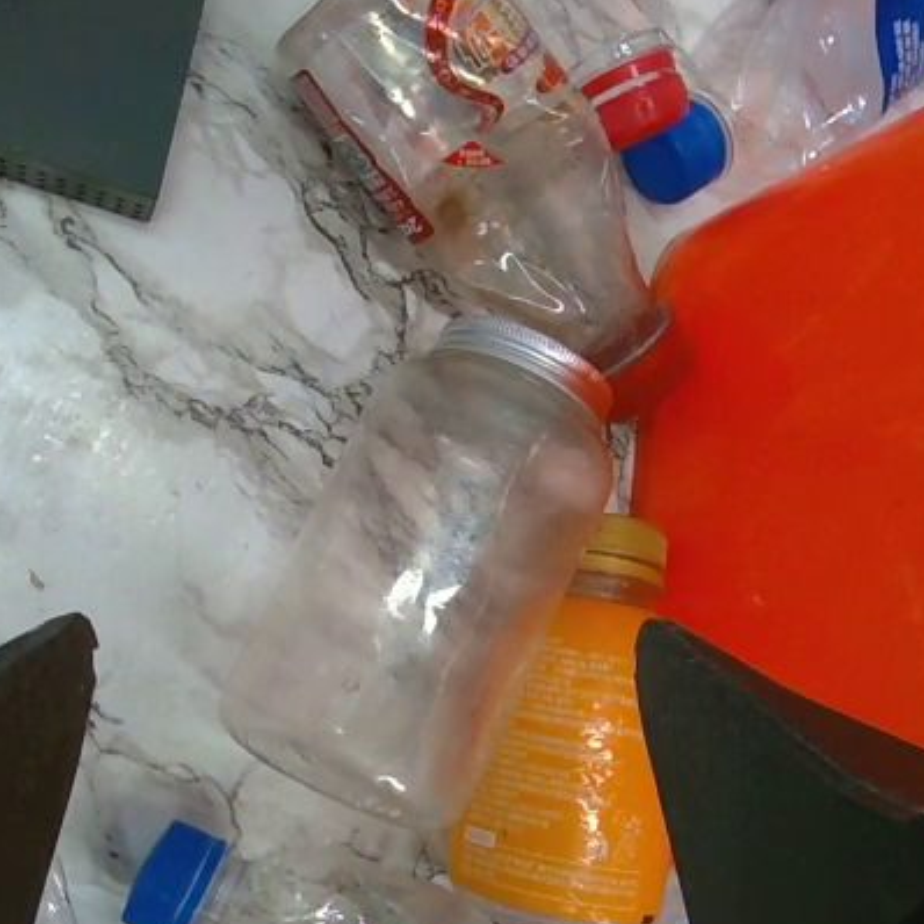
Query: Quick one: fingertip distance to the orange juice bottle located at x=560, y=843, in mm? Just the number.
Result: 125
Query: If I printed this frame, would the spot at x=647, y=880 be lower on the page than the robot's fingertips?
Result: yes
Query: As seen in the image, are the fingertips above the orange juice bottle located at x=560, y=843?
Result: yes
